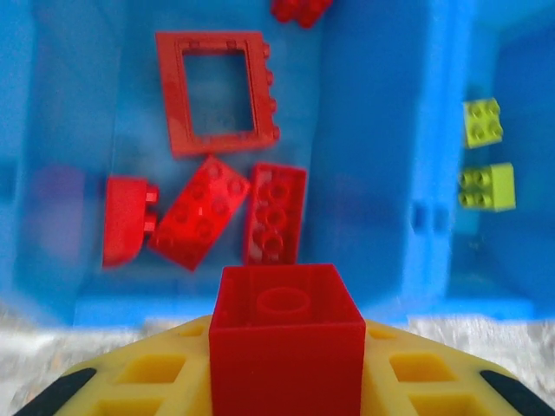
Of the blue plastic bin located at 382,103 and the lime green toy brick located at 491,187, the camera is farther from the lime green toy brick.
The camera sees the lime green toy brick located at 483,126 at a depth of 250 millimeters.
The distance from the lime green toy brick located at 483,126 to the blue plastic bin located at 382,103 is 134 millimeters.
